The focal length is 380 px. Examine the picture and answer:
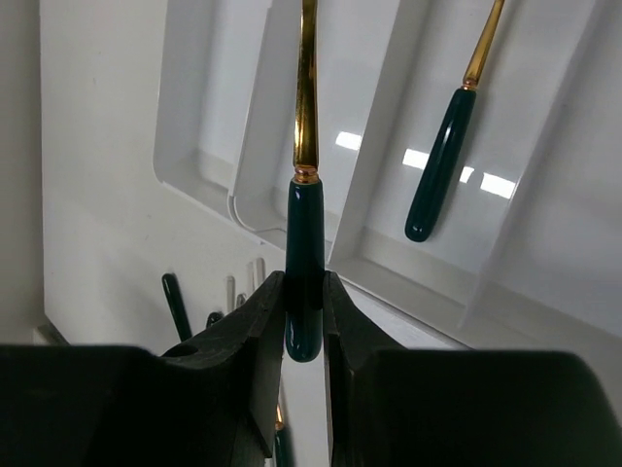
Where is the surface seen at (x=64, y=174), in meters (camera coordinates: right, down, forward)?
(-0.355, -0.078, 0.525)

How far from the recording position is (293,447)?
323 mm

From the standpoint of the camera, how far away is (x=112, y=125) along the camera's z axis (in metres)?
0.429

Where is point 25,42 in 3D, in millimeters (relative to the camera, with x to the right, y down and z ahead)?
(-401, -257, 516)

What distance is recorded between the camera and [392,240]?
0.235 meters

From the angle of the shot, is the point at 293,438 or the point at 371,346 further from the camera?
the point at 293,438

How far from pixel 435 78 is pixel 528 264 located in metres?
0.109

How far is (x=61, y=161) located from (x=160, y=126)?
0.321 m

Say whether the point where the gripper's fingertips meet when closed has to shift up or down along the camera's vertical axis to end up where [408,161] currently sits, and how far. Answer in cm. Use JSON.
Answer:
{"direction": "up", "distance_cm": 5.9}

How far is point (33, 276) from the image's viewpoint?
25.06 inches

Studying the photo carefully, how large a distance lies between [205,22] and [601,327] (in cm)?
33.3

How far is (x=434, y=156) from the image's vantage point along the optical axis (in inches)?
7.88

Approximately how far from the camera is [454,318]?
0.201 metres

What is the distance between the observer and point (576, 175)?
17.5cm

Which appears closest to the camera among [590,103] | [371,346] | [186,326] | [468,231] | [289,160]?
[371,346]

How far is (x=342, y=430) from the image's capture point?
5.6 centimetres

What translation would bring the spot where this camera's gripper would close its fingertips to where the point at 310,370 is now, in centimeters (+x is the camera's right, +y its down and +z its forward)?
(-0.1, 9.0, 14.9)

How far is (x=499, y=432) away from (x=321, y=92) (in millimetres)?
246

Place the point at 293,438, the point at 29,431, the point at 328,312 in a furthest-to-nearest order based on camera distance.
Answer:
the point at 293,438 > the point at 328,312 > the point at 29,431

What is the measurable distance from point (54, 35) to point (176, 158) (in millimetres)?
329

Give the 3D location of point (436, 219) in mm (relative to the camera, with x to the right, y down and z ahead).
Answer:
(65, -6, 212)

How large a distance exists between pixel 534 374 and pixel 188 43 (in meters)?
0.331

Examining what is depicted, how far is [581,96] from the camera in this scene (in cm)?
17.0

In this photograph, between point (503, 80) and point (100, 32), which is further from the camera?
point (100, 32)

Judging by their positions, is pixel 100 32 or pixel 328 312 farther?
pixel 100 32

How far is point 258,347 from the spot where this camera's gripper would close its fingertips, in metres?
0.071

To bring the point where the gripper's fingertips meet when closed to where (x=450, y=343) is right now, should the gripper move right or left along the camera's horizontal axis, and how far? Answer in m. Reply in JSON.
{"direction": "right", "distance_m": 0.069}
